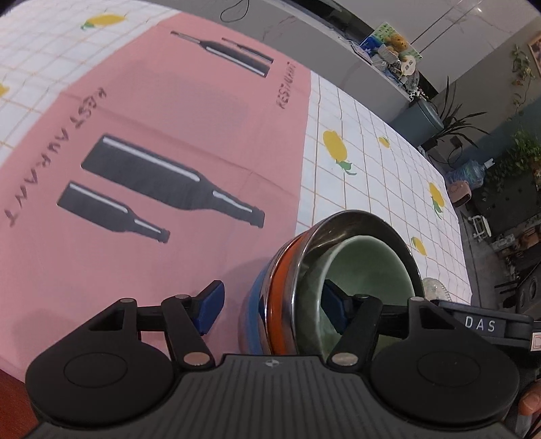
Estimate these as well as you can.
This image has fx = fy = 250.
How far away from the viewer does the green bowl seen at 368,266 sit? A rough figure will do. Write numbers in words.
Answer:
Sixteen centimetres.
Give the pixel coordinates of the tablecloth.
Answer:
371,151
